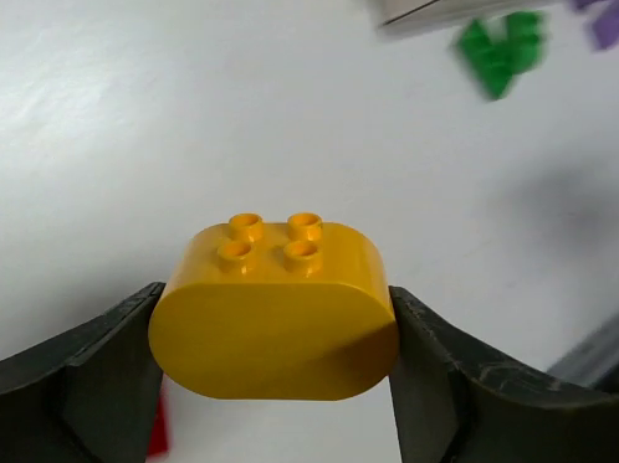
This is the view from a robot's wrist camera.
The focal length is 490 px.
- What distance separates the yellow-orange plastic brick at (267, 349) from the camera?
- Approx. 0.119 metres
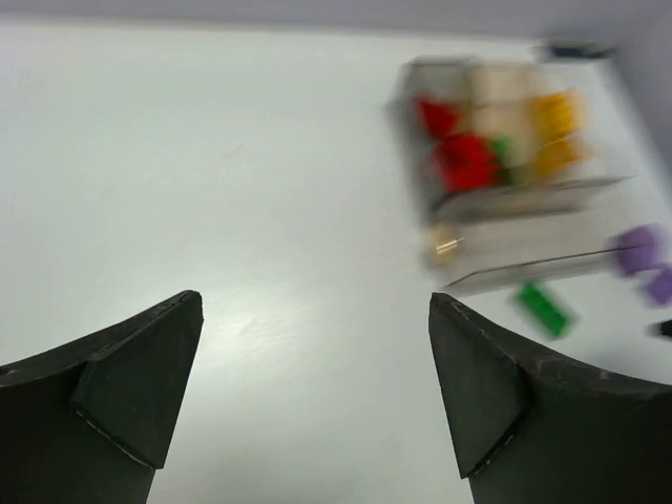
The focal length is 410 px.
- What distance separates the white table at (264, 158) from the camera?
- Approx. 0.426 metres
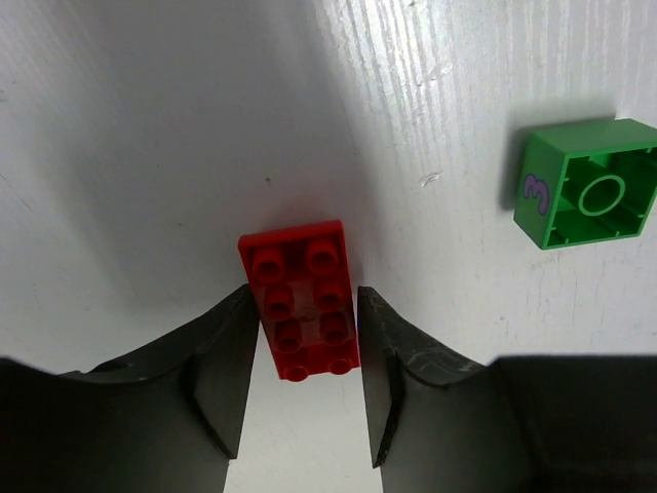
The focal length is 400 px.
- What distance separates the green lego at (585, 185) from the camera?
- Approx. 0.114 metres
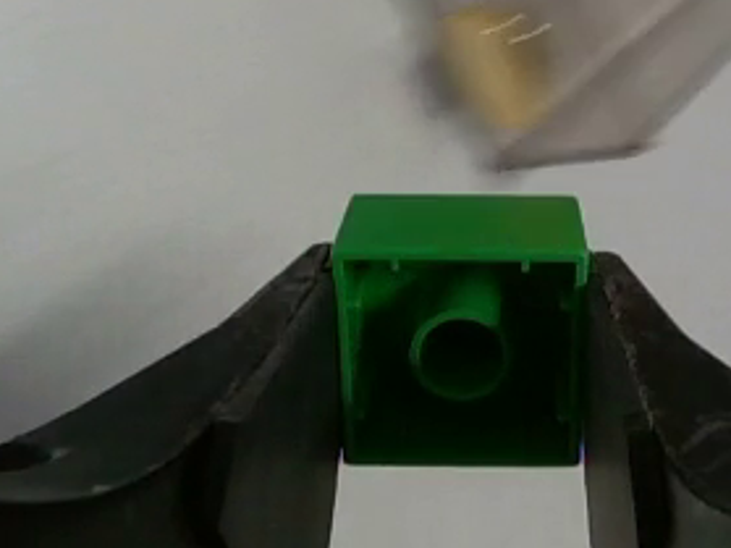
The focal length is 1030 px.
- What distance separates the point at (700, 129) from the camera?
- Approx. 0.423 metres
